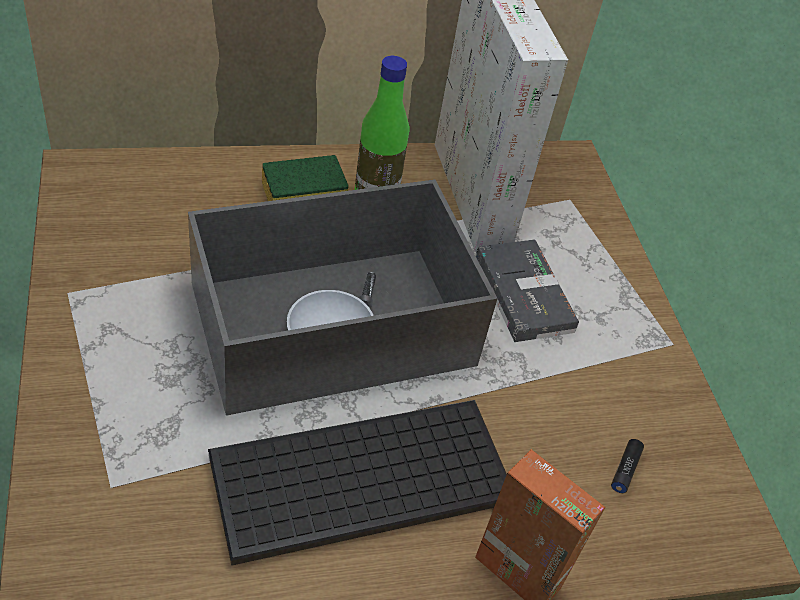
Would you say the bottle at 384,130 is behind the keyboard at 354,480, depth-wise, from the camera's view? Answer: Yes
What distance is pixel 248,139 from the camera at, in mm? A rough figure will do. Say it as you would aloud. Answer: One thousand five hundred two millimetres
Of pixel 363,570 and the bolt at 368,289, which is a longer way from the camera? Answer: The bolt at 368,289
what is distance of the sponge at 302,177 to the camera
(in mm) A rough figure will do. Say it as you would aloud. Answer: One thousand two hundred seventy-one millimetres
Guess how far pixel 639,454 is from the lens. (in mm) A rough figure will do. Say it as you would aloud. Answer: One thousand sixty-one millimetres
